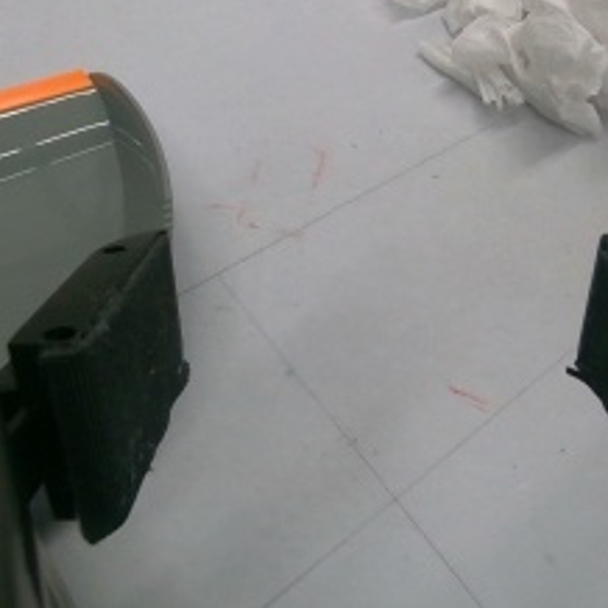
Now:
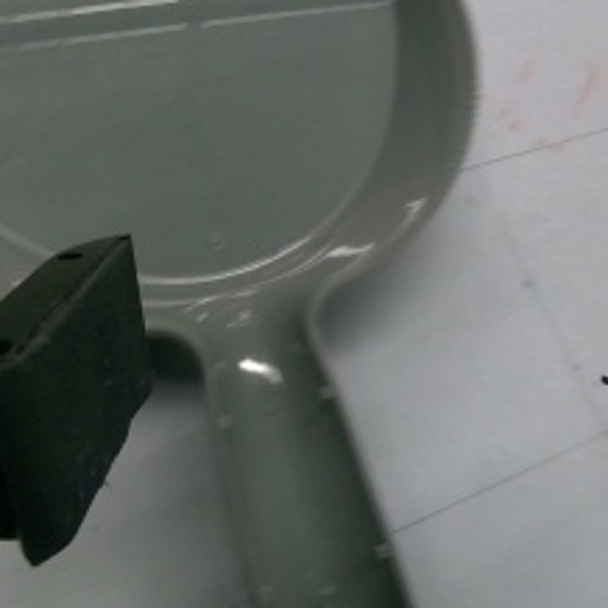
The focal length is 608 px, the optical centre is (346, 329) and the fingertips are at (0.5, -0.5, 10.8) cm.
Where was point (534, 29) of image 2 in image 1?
[257, 131]
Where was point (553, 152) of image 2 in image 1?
[295, 239]
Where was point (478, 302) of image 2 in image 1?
[241, 405]
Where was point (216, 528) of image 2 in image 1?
out of view
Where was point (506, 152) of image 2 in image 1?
[248, 251]
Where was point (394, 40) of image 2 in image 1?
[120, 175]
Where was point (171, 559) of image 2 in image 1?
out of view
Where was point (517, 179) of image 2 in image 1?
[263, 274]
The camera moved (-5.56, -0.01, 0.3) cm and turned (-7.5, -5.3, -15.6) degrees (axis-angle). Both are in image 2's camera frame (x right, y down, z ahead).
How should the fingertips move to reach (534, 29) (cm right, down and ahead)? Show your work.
Match in image 1: (257, 131)
Lens distortion: small
Corrected for the turn = (257, 131) rotated by (7.5, 5.3, 15.6) degrees = (380, 31)
Shift in x = 380 - 534 = -154 px
Pixels from centre = 380 - 346 = 34 px
Depth = (focal length * move right - pixels from centre * move ahead) / shift = (608 * (-5.56) - 34 * 0.3) / (-154) = (-3380.48 - 10.2) / (-154) = -3390.68 / (-154) = 22.0 cm
Right of the camera ~ 6.9 cm
Down from the camera ~ -11.0 cm
Offset = (right, down, depth) - fingertips = (6.9, -11.0, 22.0) - (0.5, -0.5, 10.8) = (6.4, -10.5, 11.2) cm
If I closed now, would that point be between the fingertips? no
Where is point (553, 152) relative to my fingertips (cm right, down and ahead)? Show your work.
Match in image 1: (295, 239)
Lens distortion: small
Corrected for the turn = (295, 239) rotated by (7.5, 5.3, 15.6) degrees = (388, 154)
Shift in x = 388 - 553 = -165 px
Pixels from centre = 388 - 346 = 42 px
Depth = (focal length * move right - pixels from centre * move ahead) / shift = (608 * (-5.56) - 42 * 0.3) / (-165) = (-3380.48 - 12.6) / (-165) = -3393.08 / (-165) = 20.6 cm
Right of the camera = (x - centre x) * depth / focal length = (553 - 346) * 20.6 / 608 = 7.0 cm
Down from the camera = (y - centre y) * depth / focal length = (152 - 329) * 20.6 / 608 = -6.0 cm
Offset = (right, down, depth) - fingertips = (7.0, -6.0, 20.6) - (0.5, -0.5, 10.8) = (6.5, -5.5, 9.8) cm
If I closed now, would that point be between the fingertips? no
